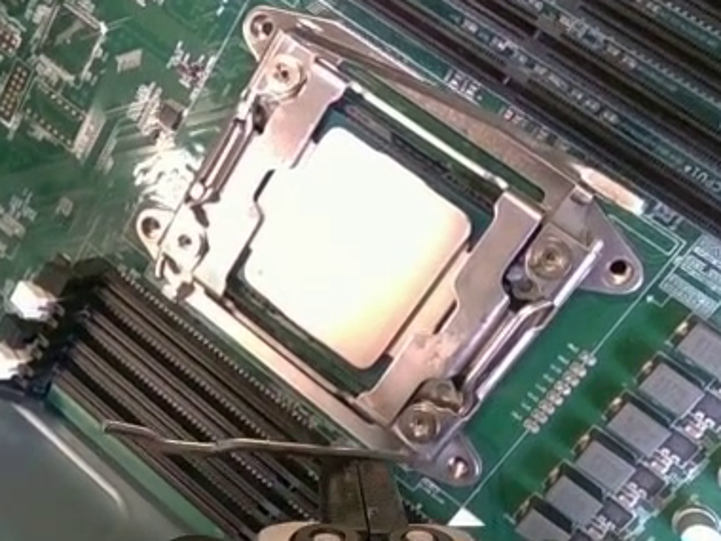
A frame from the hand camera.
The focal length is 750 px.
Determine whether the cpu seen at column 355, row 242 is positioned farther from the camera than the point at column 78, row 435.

no

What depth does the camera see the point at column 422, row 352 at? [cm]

16 centimeters

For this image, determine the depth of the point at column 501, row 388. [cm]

17 centimeters

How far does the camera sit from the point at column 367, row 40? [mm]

163 millimeters

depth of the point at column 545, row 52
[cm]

15 centimeters

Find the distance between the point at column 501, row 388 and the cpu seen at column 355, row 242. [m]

0.05 meters

